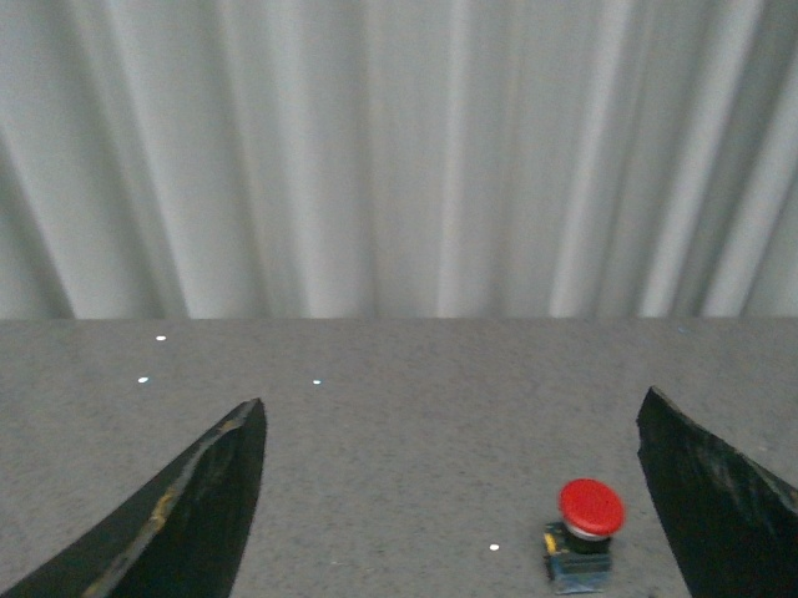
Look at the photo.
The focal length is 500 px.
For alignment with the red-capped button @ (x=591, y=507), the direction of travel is right.
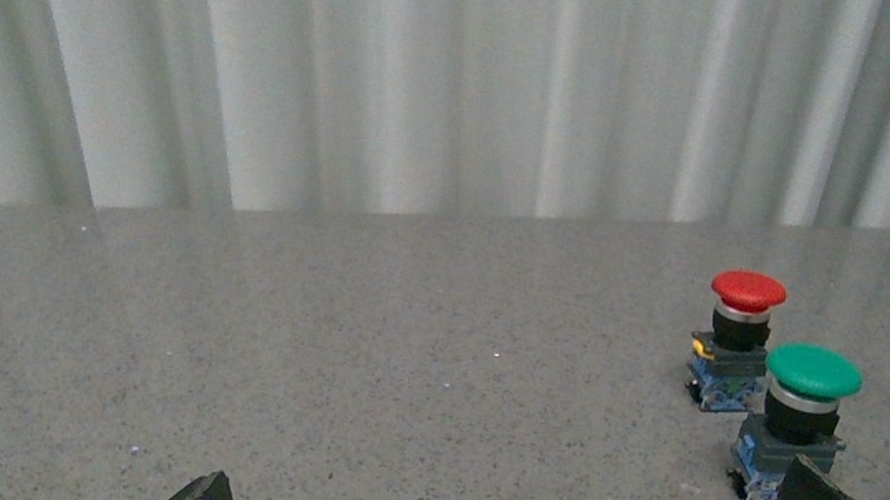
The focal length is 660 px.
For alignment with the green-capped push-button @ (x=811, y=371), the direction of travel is right.
